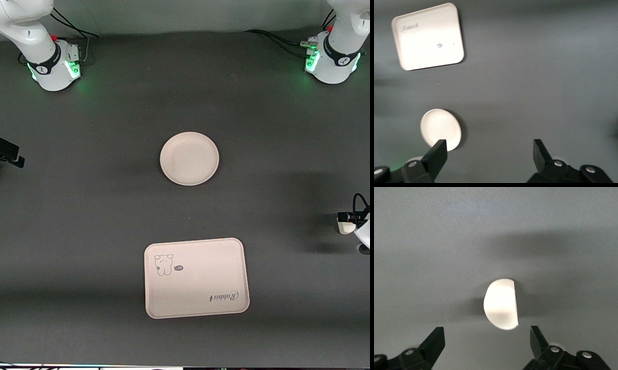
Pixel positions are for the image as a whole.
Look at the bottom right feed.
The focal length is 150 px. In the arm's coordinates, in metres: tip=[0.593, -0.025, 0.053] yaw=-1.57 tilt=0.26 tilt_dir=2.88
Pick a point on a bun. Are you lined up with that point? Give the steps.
Bun: at (501, 304)
Spot straight below the gripper: (491, 318)
Offset right in the picture ≈ 0.014 m
Offset up in the picture ≈ 0.020 m
Picture right, in the arm's axes = (cos(yaw), sin(yaw)) = (cos(-1.57), sin(-1.57)) = (0.001, -1.000)
Picture up, in the arm's axes = (-sin(yaw), cos(yaw)) = (1.000, 0.001)
Move = offset right · picture right + offset up · picture up = 0.014 · (0.001, -1.000) + 0.020 · (1.000, 0.001) = (0.020, -0.014) m
Goal = tip + move = (0.593, -0.025) + (0.020, -0.014) = (0.613, -0.039) m
Length of the move = √(0.020² + (-0.014)²) = 0.024 m
Lined up (within 0.02 m)? 0.024 ≥ 0.02, so no
